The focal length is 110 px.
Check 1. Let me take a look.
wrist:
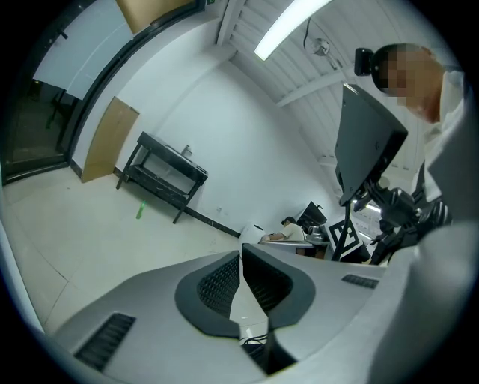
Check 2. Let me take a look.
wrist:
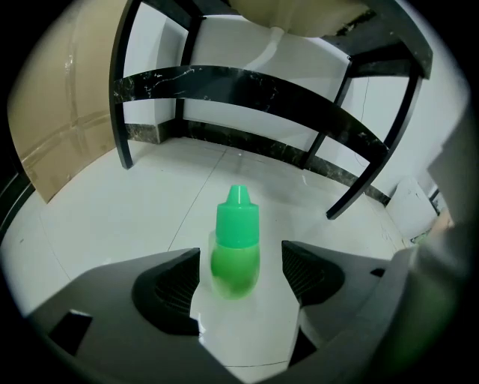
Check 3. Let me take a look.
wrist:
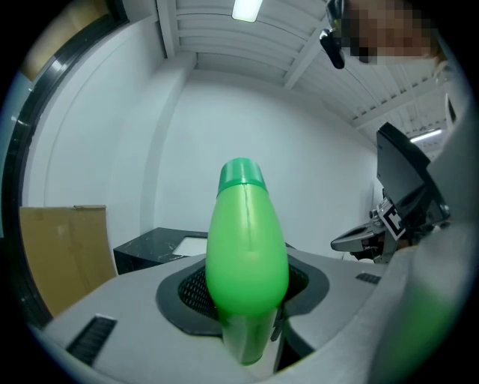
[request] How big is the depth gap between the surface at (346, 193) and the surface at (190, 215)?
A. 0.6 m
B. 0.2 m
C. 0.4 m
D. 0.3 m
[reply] C.
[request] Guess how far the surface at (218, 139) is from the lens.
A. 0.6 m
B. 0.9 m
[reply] B.
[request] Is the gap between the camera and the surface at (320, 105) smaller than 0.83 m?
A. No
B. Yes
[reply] A.
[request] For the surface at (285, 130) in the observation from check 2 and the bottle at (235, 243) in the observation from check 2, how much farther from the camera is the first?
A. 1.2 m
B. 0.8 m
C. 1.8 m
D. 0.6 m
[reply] D.
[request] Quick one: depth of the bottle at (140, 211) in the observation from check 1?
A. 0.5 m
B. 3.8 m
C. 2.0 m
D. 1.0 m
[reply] D.
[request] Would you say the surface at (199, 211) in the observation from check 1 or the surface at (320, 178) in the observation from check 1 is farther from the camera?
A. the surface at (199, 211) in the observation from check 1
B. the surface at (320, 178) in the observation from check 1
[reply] B.
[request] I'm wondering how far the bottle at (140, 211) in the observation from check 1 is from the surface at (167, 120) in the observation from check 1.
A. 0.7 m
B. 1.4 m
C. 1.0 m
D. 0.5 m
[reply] B.
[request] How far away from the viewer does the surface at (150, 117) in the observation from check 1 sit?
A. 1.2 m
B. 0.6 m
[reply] A.
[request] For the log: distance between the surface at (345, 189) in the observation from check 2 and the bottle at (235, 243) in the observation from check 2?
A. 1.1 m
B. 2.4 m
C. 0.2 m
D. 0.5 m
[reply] A.
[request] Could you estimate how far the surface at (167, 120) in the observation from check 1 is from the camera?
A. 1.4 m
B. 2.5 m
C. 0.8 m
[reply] A.
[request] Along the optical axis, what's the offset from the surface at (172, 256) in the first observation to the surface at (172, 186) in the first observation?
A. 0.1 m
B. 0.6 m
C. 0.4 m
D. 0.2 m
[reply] B.
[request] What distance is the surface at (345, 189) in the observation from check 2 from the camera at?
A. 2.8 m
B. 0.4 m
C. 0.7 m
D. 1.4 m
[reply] C.
